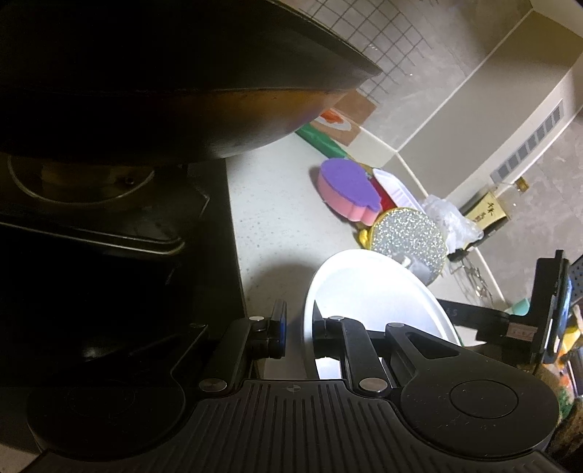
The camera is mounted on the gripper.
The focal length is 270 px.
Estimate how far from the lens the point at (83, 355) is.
10.0 cm
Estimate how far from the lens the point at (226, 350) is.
7.8 cm
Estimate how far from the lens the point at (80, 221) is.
13.6 cm
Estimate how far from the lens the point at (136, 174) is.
18.2 cm
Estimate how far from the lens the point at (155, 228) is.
16.9 cm
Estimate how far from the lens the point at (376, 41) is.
39.8 cm
